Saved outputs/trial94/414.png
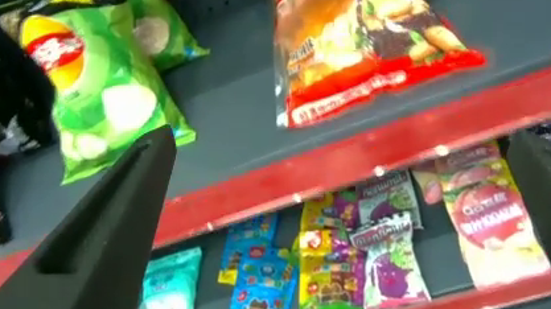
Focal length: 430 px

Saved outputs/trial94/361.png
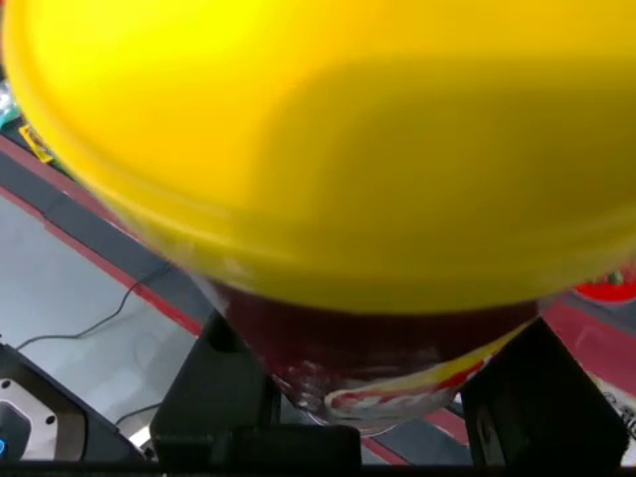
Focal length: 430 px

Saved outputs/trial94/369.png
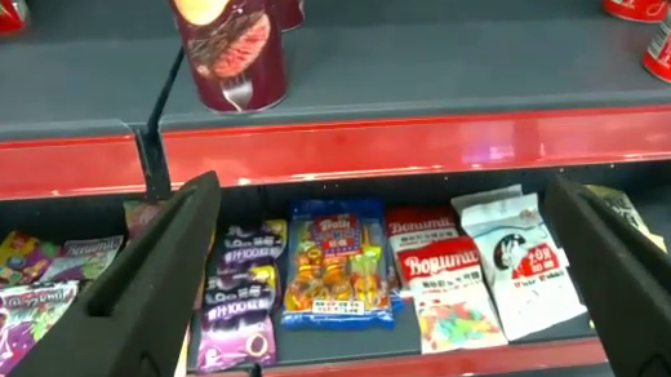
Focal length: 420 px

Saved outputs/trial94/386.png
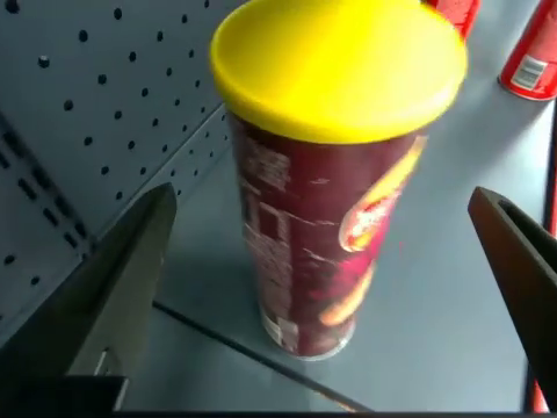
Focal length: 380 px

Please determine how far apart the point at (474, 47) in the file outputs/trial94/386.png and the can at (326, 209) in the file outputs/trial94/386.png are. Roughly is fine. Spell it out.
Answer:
Forty-eight centimetres.
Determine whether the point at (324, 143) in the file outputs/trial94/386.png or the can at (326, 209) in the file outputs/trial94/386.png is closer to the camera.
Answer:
The point at (324, 143) in the file outputs/trial94/386.png.
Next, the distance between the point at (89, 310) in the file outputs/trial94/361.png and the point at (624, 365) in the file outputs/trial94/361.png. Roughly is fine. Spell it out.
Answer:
One hundred thirty-five centimetres.
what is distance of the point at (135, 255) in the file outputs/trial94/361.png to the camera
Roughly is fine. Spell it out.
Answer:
One hundred twenty-six centimetres.
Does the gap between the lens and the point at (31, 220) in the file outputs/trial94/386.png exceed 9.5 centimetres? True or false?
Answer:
True.
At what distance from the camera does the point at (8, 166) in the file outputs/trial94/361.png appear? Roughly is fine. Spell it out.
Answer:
One hundred forty-eight centimetres.
